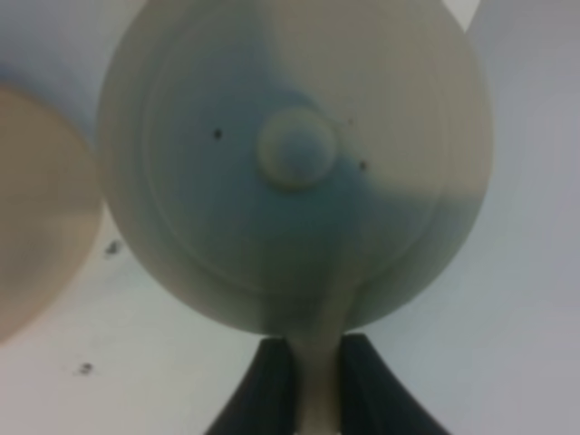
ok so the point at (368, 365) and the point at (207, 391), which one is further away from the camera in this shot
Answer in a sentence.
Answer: Of the point at (368, 365) and the point at (207, 391), the one farther from the camera is the point at (207, 391).
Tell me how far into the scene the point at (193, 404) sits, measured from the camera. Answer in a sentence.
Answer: The range from the camera to the point at (193, 404) is 35.1 cm.
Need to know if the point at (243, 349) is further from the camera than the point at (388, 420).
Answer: yep
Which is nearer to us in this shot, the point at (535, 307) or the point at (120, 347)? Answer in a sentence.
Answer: Between the point at (120, 347) and the point at (535, 307), the nearer to the camera turns out to be the point at (120, 347).
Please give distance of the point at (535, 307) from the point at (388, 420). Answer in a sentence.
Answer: Measured point to point, the point at (535, 307) and the point at (388, 420) are 30.1 cm apart.
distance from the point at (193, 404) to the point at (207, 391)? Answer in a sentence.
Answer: Going straight from the point at (193, 404) to the point at (207, 391) covers 1.1 cm.
